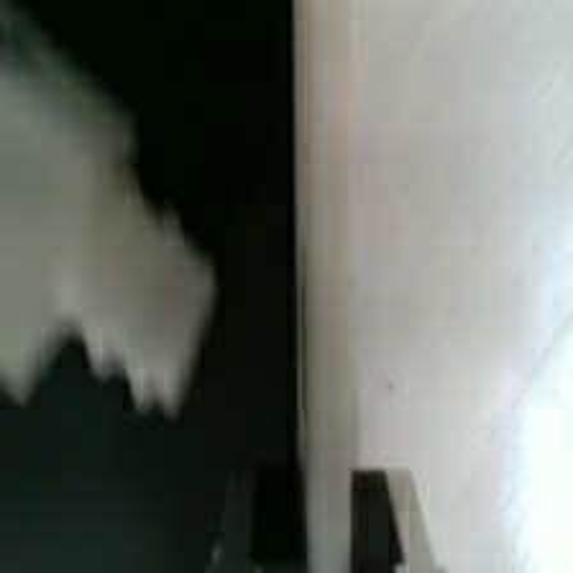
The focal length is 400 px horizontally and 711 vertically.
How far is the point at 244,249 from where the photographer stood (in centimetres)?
12.3

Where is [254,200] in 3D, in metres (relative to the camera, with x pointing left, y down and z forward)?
(0.011, -0.014, 0.122)

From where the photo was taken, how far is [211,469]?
13.2 centimetres

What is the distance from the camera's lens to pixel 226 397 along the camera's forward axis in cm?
12.9

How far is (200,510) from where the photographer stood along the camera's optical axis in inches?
5.26

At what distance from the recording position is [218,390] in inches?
5.05

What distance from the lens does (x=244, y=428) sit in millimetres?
131

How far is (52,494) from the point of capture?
0.13 meters

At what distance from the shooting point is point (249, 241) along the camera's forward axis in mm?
123

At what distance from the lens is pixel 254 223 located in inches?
4.83
